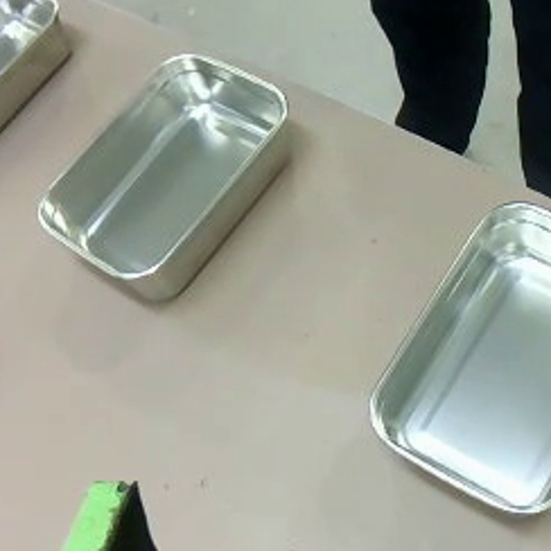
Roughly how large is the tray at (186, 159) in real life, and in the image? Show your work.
Real size ≈ 18.9 cm
Edge pixels: (96, 265), (249, 75)
Size in pixels = √((249 - 96)² + (265 - 75)²) = 244 px
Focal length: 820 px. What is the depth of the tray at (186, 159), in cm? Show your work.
Depth = focal length · real size / size in pixels = 820 · 18.9 / 244 = 63.5 cm
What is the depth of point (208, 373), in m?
0.557
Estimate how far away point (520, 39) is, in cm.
112.8
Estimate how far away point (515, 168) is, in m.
1.671
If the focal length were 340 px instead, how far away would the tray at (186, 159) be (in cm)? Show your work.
Depth = focal length · real size / size in pixels = 340 · 18.9 / 244 = 26.3 cm
